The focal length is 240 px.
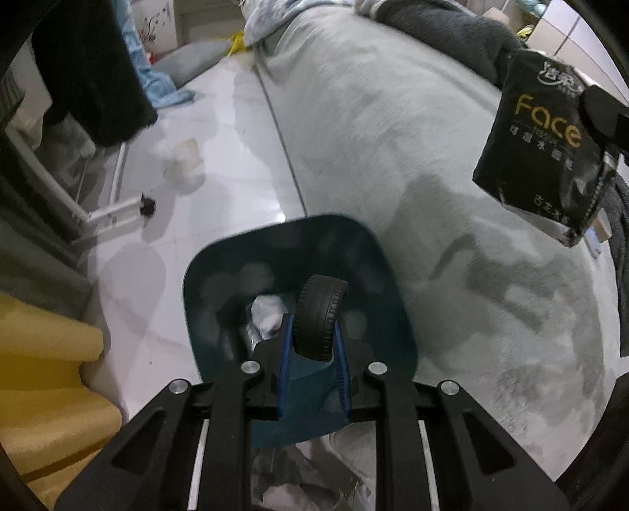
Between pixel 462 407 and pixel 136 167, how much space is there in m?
0.856

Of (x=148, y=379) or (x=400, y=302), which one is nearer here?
(x=400, y=302)

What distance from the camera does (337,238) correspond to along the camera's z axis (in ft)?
0.997

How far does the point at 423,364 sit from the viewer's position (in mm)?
214

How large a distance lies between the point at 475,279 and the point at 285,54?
1.997 ft

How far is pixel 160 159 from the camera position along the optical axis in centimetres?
58.8

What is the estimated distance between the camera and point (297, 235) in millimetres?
287

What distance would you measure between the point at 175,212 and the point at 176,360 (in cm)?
36.1

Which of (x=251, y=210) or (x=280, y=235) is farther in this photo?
(x=251, y=210)

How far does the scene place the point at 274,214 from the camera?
0.580 m

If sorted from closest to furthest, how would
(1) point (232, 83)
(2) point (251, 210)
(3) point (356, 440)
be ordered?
(3) point (356, 440) < (2) point (251, 210) < (1) point (232, 83)

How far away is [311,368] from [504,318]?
0.396 metres

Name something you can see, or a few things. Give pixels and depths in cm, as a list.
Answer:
- open dark teal trash bin (220,267): 27.1 cm
- small black toy tyre (320,317): 11.1 cm

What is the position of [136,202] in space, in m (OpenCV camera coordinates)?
(-0.430, -0.142, 0.462)

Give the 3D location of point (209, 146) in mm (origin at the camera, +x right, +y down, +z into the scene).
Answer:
(-313, -344, 628)

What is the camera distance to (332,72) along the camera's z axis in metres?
0.273

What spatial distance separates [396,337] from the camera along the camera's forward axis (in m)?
0.268

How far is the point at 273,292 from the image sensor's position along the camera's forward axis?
1.580ft
